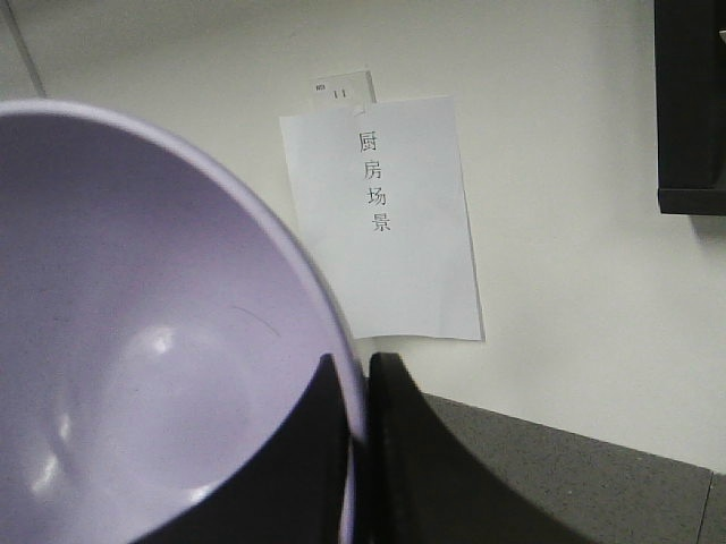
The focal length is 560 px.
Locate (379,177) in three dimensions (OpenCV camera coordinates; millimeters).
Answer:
(20, -93, 677)

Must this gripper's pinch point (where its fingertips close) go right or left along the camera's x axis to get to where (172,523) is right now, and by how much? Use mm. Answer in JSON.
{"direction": "left", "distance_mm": 20}

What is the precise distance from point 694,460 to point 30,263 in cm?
65.5

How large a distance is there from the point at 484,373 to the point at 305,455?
2.226 feet

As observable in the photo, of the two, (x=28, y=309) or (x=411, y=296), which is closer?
(x=28, y=309)

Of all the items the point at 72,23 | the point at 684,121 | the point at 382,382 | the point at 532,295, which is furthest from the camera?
the point at 72,23

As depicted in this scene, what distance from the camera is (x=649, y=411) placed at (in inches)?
23.86

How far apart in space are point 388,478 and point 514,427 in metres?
0.641

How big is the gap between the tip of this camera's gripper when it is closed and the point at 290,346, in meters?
0.038

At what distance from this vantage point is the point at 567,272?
0.593 metres

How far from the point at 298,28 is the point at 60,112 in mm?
599

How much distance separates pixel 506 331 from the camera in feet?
2.218

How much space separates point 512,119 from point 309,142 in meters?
0.251

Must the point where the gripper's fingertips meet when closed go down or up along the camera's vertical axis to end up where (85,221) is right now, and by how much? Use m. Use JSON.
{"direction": "up", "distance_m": 0.039}

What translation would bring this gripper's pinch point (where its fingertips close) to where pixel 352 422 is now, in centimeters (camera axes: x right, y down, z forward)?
(-0.2, -0.1, -2.1)

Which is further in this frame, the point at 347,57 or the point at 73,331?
the point at 347,57

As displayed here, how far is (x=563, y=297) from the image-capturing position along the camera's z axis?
610 millimetres

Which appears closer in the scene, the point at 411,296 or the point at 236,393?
the point at 236,393

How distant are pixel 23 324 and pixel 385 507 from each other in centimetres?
13.5

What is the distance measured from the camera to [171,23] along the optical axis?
78.5 cm

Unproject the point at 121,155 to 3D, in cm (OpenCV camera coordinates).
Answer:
(-5.6, -2.3, 13.3)

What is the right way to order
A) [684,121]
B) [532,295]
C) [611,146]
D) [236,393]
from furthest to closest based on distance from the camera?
[532,295] → [611,146] → [684,121] → [236,393]

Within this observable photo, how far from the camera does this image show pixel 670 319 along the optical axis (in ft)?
1.805

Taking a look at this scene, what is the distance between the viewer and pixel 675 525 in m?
0.511

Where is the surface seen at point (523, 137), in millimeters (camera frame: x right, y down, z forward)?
(158, -116, 561)

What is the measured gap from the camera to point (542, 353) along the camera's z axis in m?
0.656

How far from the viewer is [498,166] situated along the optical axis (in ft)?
1.936
